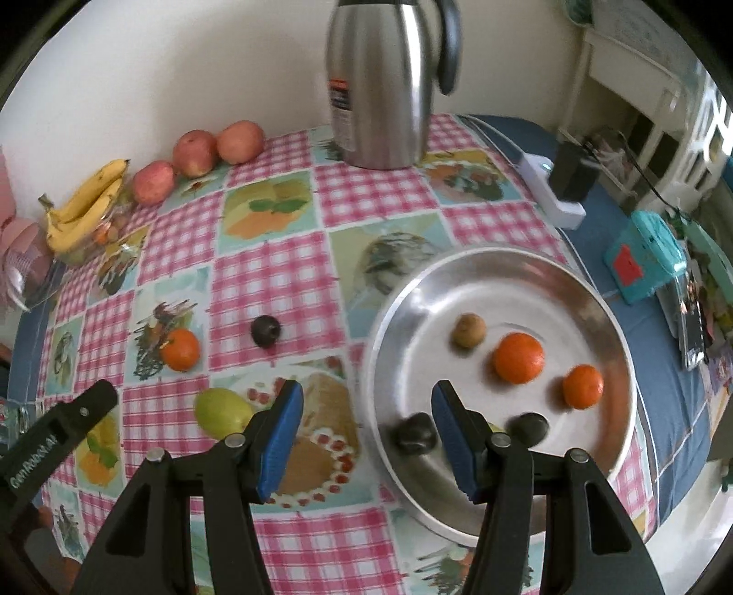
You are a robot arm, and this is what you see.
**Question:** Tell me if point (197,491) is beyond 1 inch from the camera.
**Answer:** yes

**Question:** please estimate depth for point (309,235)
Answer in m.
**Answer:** 0.270 meters

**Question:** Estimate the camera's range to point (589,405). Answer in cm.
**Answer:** 15.9 centimeters

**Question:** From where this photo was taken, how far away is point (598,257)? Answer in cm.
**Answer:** 24.7 centimeters

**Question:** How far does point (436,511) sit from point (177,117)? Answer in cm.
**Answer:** 57.7 centimeters

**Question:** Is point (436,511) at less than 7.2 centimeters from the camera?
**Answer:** no

